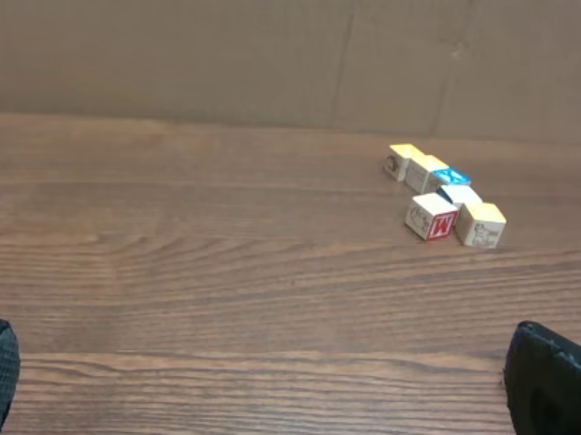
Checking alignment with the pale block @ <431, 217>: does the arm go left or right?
Right
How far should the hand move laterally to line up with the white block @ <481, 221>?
Right by 19.9 centimeters
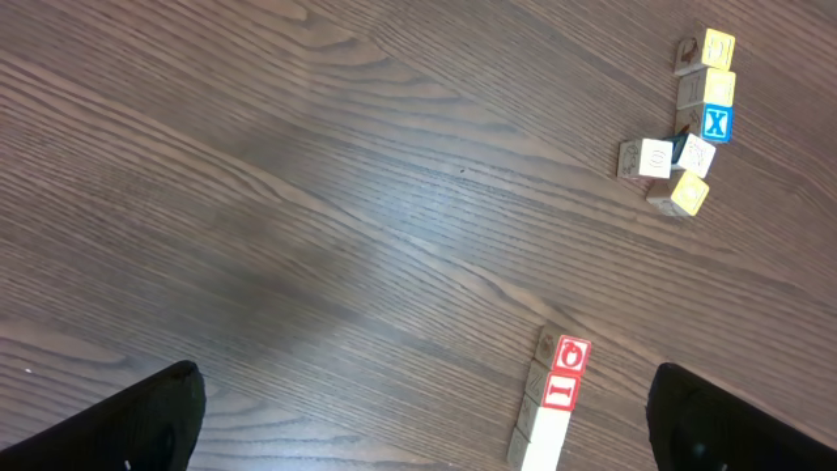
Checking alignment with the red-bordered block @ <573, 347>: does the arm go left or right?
Right
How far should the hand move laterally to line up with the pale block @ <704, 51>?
Right by 24.1 centimeters
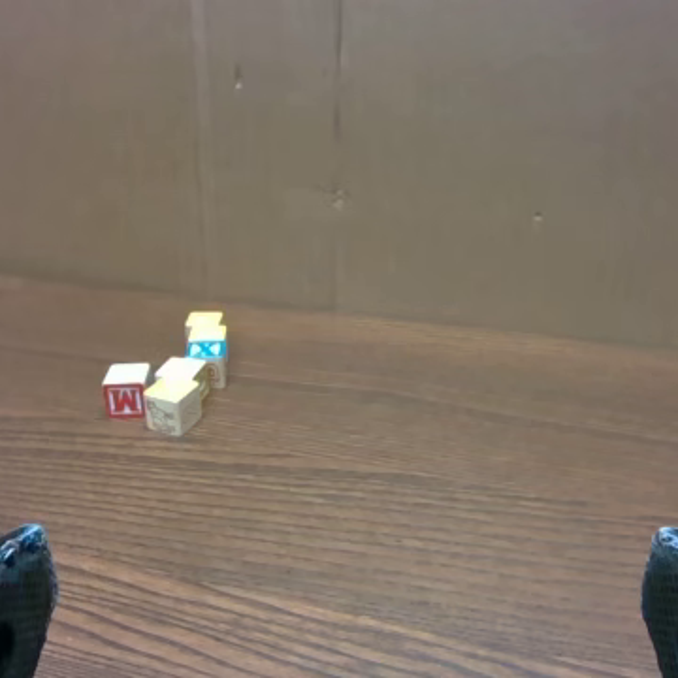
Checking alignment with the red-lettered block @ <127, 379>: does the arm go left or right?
Left
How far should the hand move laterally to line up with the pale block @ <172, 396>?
Left by 12.5 centimeters
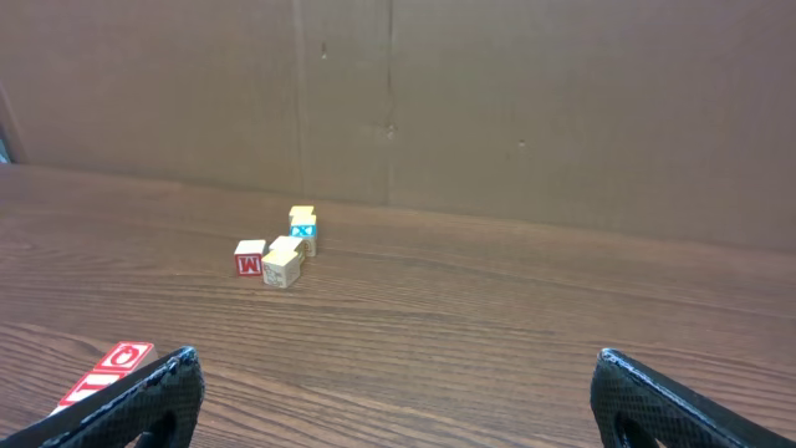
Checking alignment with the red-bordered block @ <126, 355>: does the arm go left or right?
Left
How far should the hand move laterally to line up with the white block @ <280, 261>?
Left by 12.5 centimeters
